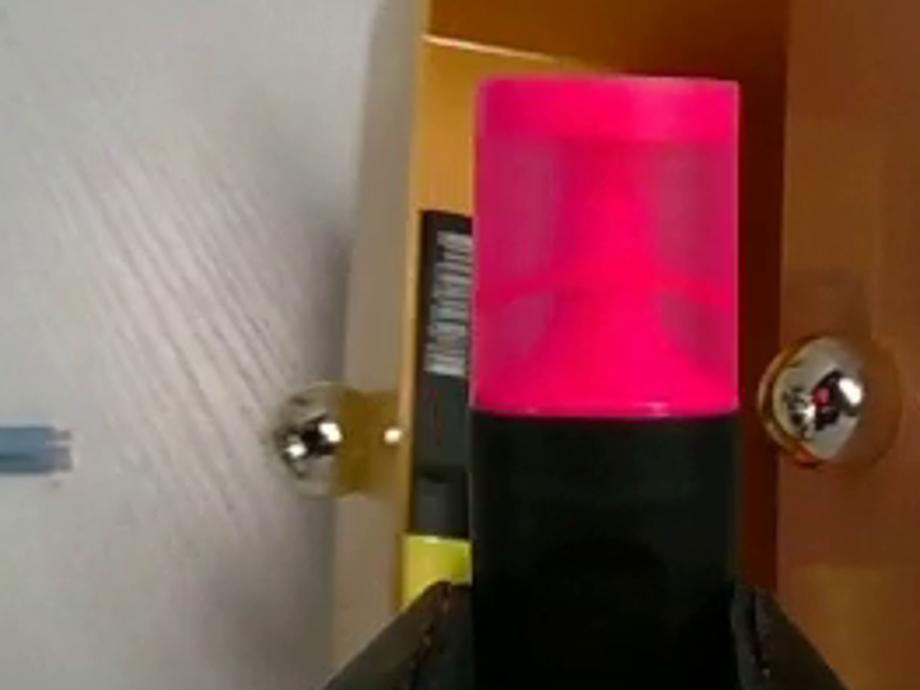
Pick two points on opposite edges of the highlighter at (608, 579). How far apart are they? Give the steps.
Real span ≈ 2.6 cm
Endpoints: (473, 579), (732, 579)
Span in the image = 732 - 473 = 259 px
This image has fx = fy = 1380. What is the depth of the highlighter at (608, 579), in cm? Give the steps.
Distance = focal length × real span / span in the image = 1380 × 2.6 / 259 = 13.9 cm
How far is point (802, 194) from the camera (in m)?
0.25
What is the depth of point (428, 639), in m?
0.13
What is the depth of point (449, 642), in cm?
12.6
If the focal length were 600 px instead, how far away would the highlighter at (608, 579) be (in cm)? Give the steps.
Distance = focal length × real span / span in the image = 600 × 2.6 / 259 = 6.0 cm
